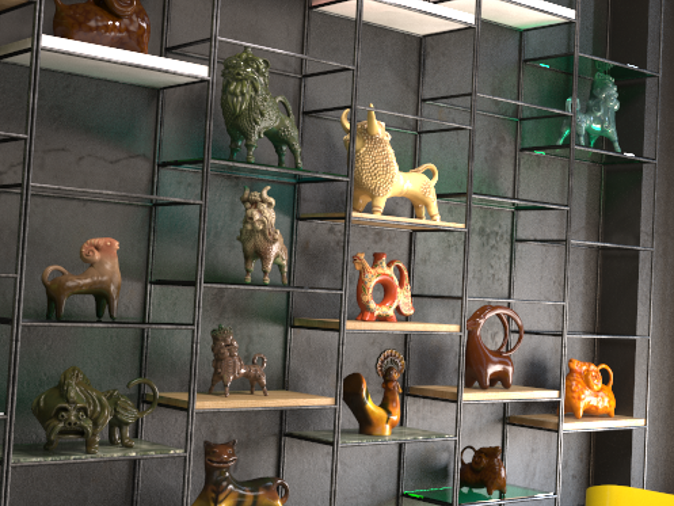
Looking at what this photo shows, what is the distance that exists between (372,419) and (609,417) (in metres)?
1.19

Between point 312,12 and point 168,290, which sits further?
point 312,12

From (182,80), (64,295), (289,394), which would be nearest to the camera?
(64,295)

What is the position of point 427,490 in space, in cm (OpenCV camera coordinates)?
(31, 81, 412)

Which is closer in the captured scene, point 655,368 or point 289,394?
point 289,394

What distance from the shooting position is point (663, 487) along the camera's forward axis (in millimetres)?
4686

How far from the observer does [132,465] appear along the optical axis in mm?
3453

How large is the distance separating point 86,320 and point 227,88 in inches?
31.7

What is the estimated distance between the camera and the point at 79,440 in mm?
3354

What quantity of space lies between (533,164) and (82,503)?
208 centimetres

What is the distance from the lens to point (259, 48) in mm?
3377

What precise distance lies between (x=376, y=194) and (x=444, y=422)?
945 mm

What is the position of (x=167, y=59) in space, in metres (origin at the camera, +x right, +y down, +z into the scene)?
(-0.45, -0.51, 3.21)

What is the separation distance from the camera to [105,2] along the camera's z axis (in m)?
3.18

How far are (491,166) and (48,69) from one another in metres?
1.71

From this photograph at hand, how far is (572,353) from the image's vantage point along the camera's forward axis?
4.62 meters

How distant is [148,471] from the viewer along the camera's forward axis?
348 centimetres

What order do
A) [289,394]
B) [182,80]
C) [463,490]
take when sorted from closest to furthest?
[182,80] → [289,394] → [463,490]

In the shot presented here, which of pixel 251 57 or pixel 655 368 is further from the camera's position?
pixel 655 368

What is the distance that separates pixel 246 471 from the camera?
12.1ft

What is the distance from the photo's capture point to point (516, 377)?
4.42m

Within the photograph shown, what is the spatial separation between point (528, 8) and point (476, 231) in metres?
0.81

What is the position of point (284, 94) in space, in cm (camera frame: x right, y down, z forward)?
(-16, -50, 376)
